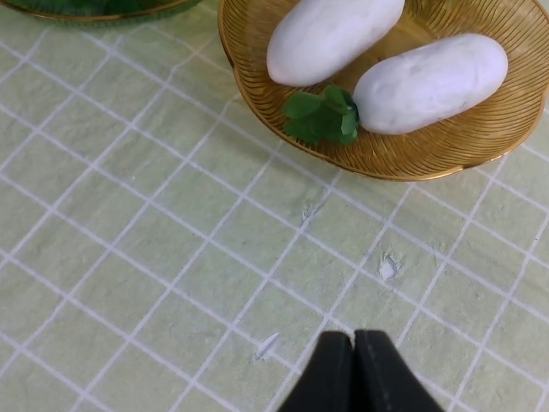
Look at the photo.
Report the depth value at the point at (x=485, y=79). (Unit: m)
About 0.41 m
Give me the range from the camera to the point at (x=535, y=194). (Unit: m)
About 0.42 m
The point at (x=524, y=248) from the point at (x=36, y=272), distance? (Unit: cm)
About 33 cm
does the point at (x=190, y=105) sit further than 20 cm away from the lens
Yes
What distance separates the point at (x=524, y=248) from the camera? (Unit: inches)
About 16 in
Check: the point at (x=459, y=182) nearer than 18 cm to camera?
No
